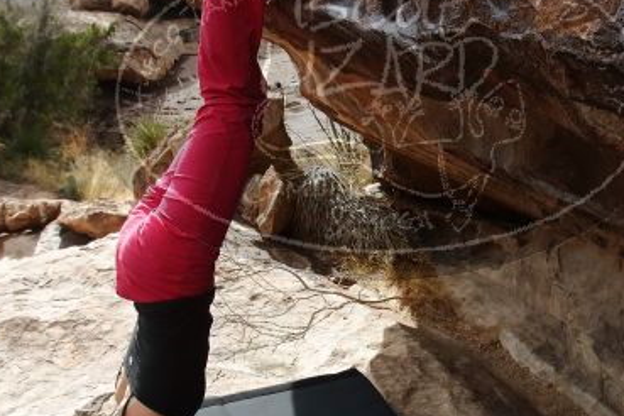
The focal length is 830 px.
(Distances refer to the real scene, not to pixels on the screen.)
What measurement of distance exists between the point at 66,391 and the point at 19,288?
1146 mm

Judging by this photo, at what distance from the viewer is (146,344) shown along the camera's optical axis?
7.72ft

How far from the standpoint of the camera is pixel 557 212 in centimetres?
336

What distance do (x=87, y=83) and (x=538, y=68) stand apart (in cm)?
923

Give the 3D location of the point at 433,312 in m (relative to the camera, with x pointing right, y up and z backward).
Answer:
(0.63, -0.54, -4.22)

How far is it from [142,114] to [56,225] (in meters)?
3.17

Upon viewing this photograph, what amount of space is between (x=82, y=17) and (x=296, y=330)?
8.92 meters

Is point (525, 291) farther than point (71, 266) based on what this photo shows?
No

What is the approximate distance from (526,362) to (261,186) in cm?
269

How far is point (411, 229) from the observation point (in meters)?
5.18

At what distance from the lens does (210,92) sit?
87.2 inches

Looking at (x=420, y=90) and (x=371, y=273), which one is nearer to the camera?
(x=420, y=90)

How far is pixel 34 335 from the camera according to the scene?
435 cm

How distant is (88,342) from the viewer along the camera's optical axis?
423cm

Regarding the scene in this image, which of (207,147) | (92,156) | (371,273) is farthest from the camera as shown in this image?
(92,156)

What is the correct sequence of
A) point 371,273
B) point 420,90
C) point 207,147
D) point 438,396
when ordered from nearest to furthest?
point 207,147 < point 420,90 < point 438,396 < point 371,273

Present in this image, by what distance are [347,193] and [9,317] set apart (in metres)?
2.24

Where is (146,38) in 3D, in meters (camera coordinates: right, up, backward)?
(-2.10, 2.15, -11.08)

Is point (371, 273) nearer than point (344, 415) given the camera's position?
No

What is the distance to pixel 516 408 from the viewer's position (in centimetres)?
345

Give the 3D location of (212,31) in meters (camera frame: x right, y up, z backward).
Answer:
(-0.25, 0.44, -2.17)

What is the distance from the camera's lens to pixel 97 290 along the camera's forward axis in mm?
4714

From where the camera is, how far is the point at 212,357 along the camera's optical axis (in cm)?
400
